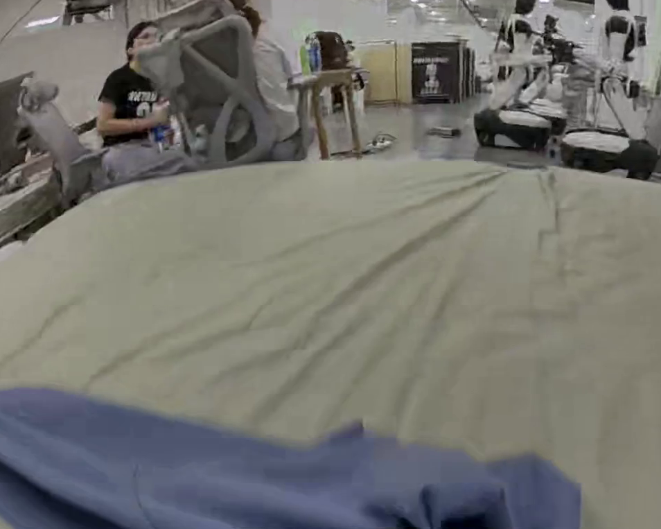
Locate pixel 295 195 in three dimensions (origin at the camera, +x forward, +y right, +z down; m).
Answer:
(0.807, -0.074, -0.139)

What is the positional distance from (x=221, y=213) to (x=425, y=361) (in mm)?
586

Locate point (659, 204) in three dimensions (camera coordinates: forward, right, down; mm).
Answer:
(608, 647, -163)

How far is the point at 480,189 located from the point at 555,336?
46.4cm

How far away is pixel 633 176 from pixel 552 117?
1499mm

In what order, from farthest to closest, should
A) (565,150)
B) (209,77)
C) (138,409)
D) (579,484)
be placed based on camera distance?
(565,150) → (209,77) → (138,409) → (579,484)

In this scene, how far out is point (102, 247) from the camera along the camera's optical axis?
772 mm

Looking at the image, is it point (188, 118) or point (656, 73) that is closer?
point (188, 118)

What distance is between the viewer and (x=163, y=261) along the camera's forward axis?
61.5 centimetres

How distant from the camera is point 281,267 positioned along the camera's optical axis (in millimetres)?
515

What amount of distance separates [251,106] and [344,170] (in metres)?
0.71

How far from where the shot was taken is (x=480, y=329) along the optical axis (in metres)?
0.34

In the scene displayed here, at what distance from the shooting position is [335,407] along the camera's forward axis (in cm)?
28.5

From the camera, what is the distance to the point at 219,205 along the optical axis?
84.7 cm

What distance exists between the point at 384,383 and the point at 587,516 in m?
0.18

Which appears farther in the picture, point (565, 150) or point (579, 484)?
point (565, 150)

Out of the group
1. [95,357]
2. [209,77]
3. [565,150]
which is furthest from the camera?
[565,150]

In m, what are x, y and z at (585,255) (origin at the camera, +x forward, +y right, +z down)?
(0.443, 0.327, -0.025)

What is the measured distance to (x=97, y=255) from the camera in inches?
28.85

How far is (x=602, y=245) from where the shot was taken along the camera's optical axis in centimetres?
46.3

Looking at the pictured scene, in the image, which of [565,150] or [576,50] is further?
[565,150]

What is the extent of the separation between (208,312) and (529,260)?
0.39 m

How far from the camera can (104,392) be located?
1.144ft
